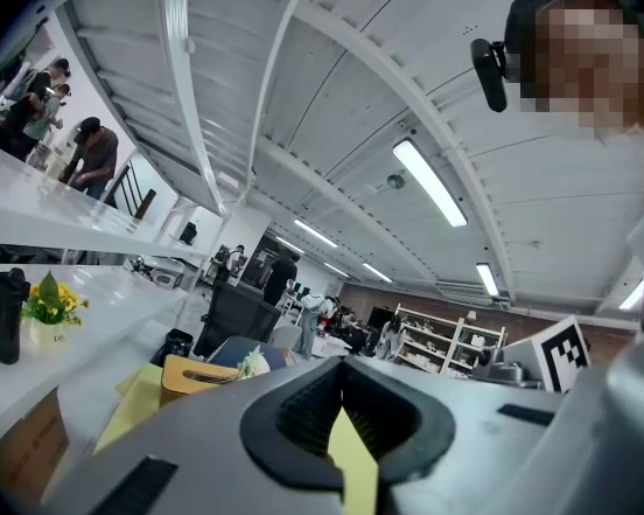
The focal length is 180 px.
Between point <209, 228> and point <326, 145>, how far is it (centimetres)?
About 446.1 centimetres, straight-line.
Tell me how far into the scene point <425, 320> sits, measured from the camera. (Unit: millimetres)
Depth: 4201 millimetres.
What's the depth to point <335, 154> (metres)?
Looks like 2.281 metres.
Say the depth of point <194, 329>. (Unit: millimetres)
Roughly 2132 millimetres from the viewpoint.
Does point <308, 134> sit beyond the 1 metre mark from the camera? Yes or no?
yes
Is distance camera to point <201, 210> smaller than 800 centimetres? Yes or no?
yes
